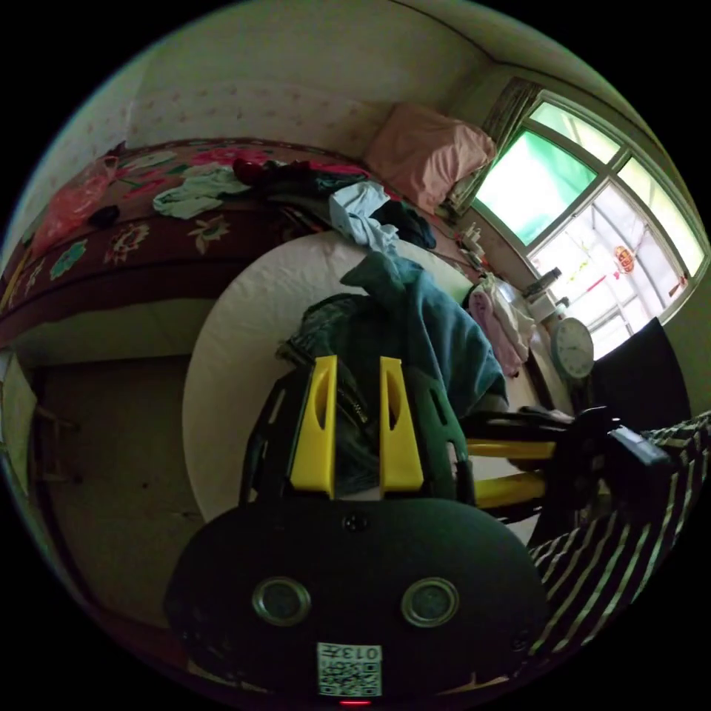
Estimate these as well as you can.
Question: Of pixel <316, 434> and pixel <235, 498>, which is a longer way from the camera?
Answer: pixel <235, 498>

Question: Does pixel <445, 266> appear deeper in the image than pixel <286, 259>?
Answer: yes

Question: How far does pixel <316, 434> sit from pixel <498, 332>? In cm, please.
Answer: ~65.8 cm

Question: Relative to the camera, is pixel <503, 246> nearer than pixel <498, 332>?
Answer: no

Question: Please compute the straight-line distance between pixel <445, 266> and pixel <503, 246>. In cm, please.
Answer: ~105.4 cm

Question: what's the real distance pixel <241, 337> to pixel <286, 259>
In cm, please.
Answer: ~20.5 cm

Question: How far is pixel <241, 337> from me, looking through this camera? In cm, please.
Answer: ~27.7 cm

